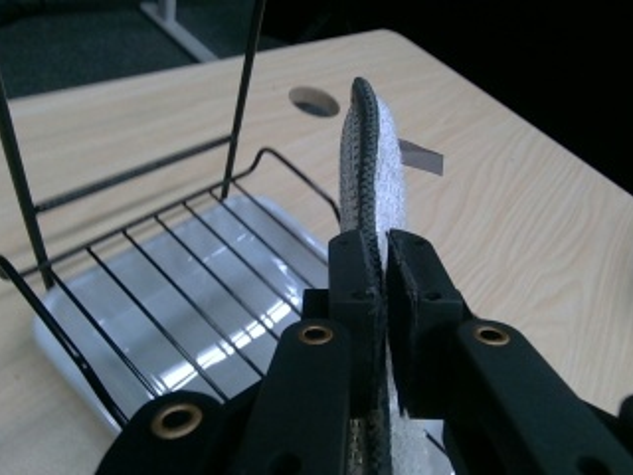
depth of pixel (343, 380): 6.1 centimeters
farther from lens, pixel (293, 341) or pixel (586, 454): pixel (293, 341)
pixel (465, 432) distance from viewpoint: 7.0 centimeters
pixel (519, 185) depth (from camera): 41.7 centimeters
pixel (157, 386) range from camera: 19.6 centimeters
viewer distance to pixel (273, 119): 36.4 centimeters
